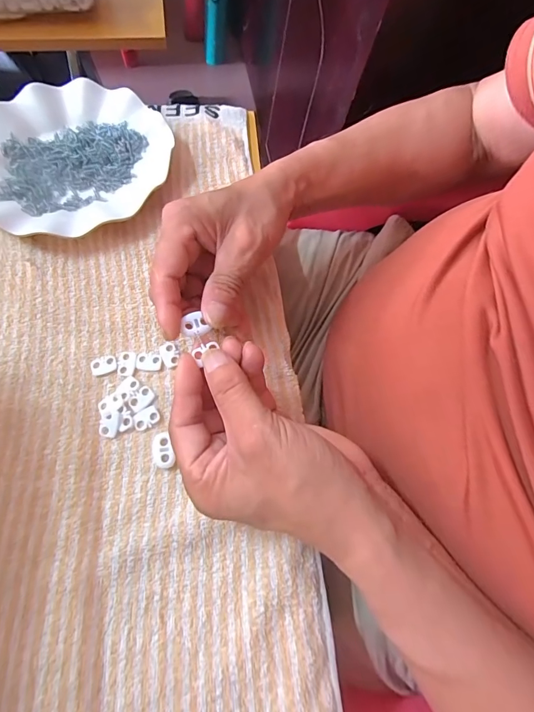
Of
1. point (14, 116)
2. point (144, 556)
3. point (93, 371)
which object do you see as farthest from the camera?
point (14, 116)

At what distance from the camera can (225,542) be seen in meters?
0.268

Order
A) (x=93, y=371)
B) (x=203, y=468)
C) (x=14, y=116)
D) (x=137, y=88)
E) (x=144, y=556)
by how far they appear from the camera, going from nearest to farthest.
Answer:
(x=203, y=468)
(x=144, y=556)
(x=93, y=371)
(x=14, y=116)
(x=137, y=88)

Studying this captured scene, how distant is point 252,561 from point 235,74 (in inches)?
50.10

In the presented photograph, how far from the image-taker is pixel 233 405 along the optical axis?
22.0 cm

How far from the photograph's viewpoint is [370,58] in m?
0.367

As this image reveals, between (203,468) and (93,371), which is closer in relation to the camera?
(203,468)

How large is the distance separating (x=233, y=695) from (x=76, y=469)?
152mm

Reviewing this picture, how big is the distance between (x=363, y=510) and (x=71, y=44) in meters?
0.566

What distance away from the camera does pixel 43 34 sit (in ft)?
1.293

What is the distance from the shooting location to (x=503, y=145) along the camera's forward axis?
0.333m

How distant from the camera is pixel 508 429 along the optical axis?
22.4 centimetres

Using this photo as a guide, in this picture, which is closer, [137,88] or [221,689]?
[221,689]

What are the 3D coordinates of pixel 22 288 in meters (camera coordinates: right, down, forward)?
(-0.197, -0.054, 0.294)

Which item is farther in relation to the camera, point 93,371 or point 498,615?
point 93,371

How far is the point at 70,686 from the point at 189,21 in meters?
1.525

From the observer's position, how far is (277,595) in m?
0.262

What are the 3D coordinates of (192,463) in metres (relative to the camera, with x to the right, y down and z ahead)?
(-0.044, 0.058, 0.230)

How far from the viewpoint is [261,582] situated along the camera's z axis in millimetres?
263

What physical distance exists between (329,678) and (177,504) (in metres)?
0.124

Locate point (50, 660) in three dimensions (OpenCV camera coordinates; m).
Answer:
(-0.123, 0.166, 0.235)

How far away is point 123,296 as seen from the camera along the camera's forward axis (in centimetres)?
30.7

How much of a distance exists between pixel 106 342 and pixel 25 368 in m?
0.060
